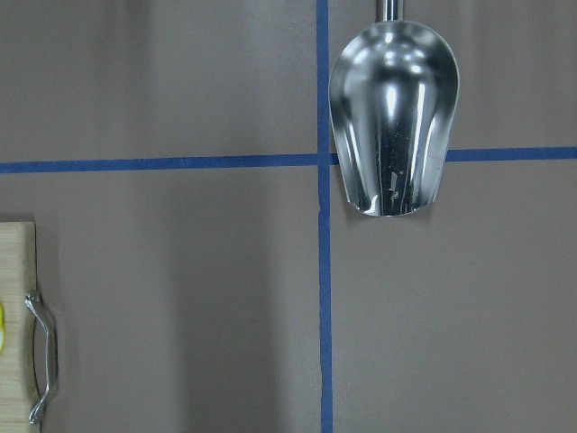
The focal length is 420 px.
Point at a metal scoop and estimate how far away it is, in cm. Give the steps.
Position in the image: (392, 116)
Opposite edges: (330, 108), (455, 108)
Apparent size = 455 - 330 = 125 px
Real size ≈ 9.5 cm
Depth = focal length × real size / apparent size = 420 × 9.5 / 125 = 31.9 cm
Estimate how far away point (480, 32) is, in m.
0.347
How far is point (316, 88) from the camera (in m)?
0.358
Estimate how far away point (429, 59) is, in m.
0.302
